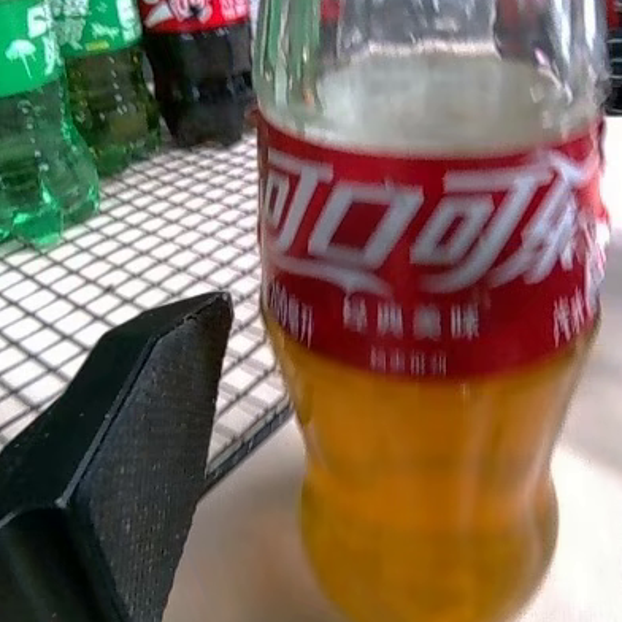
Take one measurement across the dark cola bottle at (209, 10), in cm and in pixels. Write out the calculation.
Physical size ≈ 5.7 cm
Endpoints: (143, 24), (248, 3)
Size in pixels = √((248 − 143)² + (24 − 3)²) = 107 px
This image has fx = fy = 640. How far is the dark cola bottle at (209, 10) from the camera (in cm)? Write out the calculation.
Depth = focal length × physical size ÷ size in pixels = 640 × 5.7 ÷ 107 = 34.1 cm
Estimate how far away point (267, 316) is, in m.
0.100
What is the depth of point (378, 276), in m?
0.084
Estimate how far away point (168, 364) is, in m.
0.076
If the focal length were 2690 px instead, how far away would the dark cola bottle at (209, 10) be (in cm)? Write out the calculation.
Depth = focal length × physical size ÷ size in pixels = 2690 × 5.7 ÷ 107 = 143.3 cm
